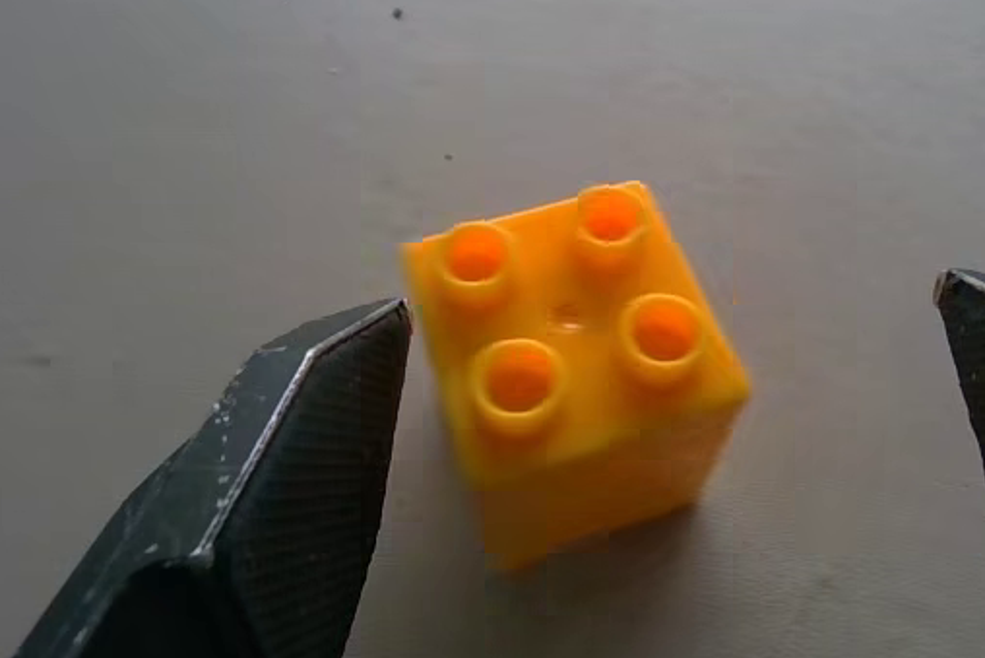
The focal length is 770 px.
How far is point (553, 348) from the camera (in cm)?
9.3
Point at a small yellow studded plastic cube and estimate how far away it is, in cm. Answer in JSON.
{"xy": [576, 367], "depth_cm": 9.2}
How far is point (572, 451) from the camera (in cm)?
8.6
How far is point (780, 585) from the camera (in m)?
0.11
